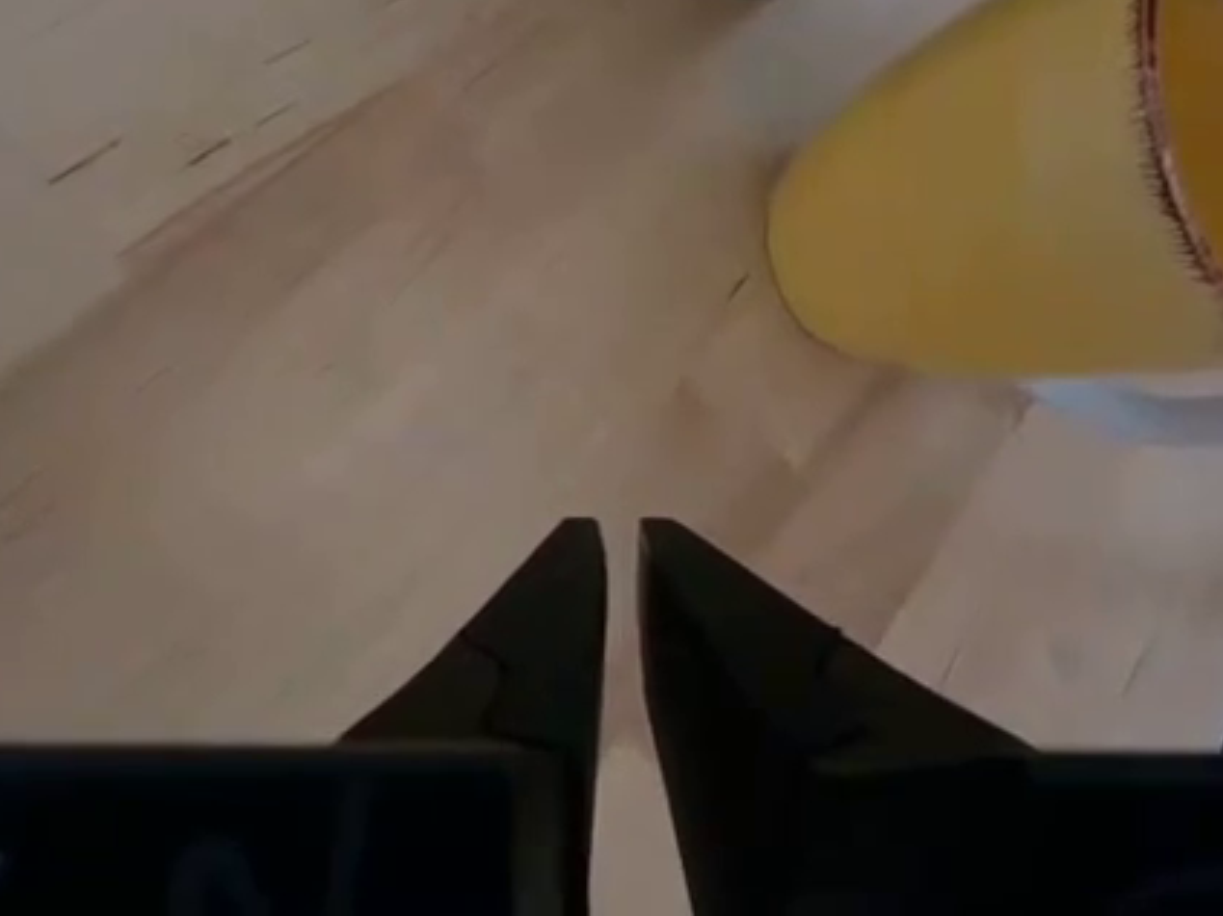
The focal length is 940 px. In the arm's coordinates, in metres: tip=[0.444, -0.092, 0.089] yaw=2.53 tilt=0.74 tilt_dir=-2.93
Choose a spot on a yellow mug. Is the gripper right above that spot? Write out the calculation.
Yellow mug: at (1085, 209)
Where the gripper would land: (360, 568)
Offset right in the image ≈ 0.093 m
Offset up in the image ≈ 0.060 m
Image right, in the arm's axes = (cos(yaw), sin(yaw)) = (cos(2.53), sin(2.53)) = (-0.819, 0.574)
Image up, in the arm's axes = (-sin(yaw), cos(yaw)) = (-0.574, -0.819)
Move = offset right · image right + offset up · image up = 0.093 · (-0.819, 0.574) + 0.060 · (-0.574, -0.819) = (-0.111, 0.004) m
New position = tip + move = (0.444, -0.092) + (-0.111, 0.004) = (0.333, -0.088) m
Length of the move = √((-0.111)² + 0.004²) = 0.111 m
Lined up (within 0.02 m)? 0.111 ≥ 0.02, so no
